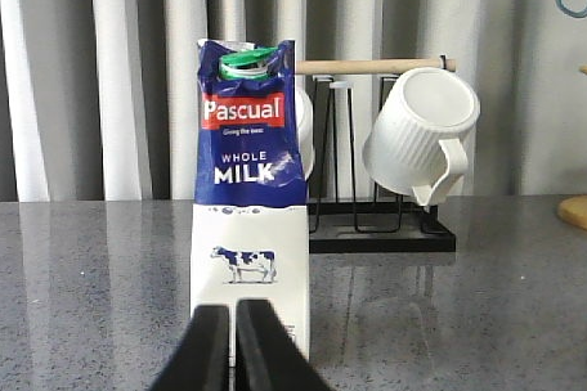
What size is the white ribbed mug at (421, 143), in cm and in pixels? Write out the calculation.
True size ≈ 11.7 cm
Opposite edges: (397, 192), (456, 76)
Size in pixels = sqrt((456 - 397)^2 + (192 - 76)^2) = 130 px
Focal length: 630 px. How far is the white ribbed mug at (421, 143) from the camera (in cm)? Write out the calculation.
Depth = focal length * true size / size in pixels = 630 * 11.7 / 130 = 56.7 cm
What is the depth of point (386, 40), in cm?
78.0
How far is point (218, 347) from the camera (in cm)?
9.7
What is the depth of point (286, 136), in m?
0.365
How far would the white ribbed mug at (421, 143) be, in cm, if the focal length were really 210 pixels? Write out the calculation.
Depth = focal length * true size / size in pixels = 210 * 11.7 / 130 = 18.9 cm
